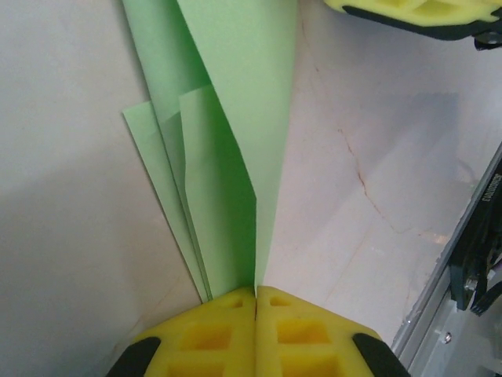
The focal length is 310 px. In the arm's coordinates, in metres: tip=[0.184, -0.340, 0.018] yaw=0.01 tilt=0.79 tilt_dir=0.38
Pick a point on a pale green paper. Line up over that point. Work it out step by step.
Pale green paper: at (140, 115)
Where the gripper would land: (251, 300)
Offset right in the image ≈ -0.031 m
Offset up in the image ≈ 0.054 m
Image right, in the arm's axes = (cos(yaw), sin(yaw)) = (cos(0.01), sin(0.01)) = (1.000, 0.010)
Image up, in the arm's axes = (-sin(yaw), cos(yaw)) = (-0.010, 1.000)
Move = offset right × image right + offset up × image up = -0.031 × (1.000, 0.010) + 0.054 × (-0.010, 1.000) = (-0.032, 0.054) m
Target = tip + move = (0.184, -0.340) + (-0.032, 0.054) = (0.152, -0.286) m
Distance to move = √((-0.032)² + 0.054²) = 0.063 m
Lined up already (within 0.02 m)? 0.063 ≥ 0.02, so no
